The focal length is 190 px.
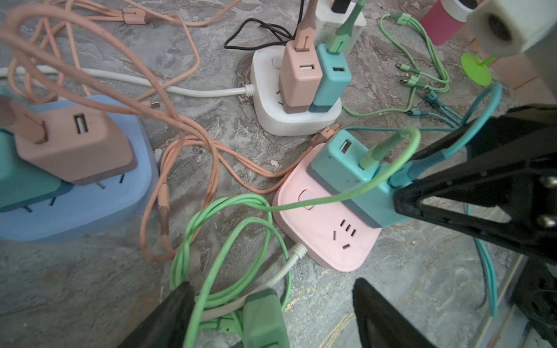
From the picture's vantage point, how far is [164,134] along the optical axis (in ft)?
0.649

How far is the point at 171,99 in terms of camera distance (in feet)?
0.691

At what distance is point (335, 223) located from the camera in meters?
0.179

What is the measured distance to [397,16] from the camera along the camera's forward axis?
0.341m

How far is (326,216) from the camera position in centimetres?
17.9

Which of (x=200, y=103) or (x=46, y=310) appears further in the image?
(x=200, y=103)

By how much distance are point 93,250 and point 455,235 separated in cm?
38.6

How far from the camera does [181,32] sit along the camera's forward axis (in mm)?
239

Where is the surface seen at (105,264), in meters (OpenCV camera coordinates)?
(-0.134, 0.064, 0.156)

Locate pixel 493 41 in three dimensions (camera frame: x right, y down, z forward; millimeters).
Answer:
(134, -78, 119)

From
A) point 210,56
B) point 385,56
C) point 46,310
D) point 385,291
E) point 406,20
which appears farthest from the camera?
point 406,20

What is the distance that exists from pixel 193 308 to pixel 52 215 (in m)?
0.123

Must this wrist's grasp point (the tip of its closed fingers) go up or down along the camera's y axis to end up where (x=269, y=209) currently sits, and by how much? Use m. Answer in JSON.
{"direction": "up", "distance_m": 0.027}

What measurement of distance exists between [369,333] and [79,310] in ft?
0.644

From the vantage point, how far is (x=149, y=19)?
0.759ft

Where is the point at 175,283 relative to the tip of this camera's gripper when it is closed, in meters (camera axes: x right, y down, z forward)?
(-0.067, 0.018, 0.041)

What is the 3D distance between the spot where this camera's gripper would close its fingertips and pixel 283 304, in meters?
0.096

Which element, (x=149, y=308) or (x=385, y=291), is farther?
(x=385, y=291)

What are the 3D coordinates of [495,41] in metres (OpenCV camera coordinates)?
(0.135, -0.077, 0.119)

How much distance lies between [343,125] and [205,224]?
20.1cm

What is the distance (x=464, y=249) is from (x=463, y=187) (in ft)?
0.638

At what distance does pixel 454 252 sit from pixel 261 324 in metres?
0.258

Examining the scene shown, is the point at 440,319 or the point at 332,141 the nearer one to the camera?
the point at 332,141

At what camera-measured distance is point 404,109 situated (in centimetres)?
29.0

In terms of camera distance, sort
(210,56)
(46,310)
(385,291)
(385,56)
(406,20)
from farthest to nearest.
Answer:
(406,20)
(385,56)
(210,56)
(385,291)
(46,310)

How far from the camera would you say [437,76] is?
0.340 meters

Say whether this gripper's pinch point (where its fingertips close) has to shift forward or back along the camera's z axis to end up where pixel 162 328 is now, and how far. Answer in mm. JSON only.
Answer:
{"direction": "back", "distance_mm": 26}
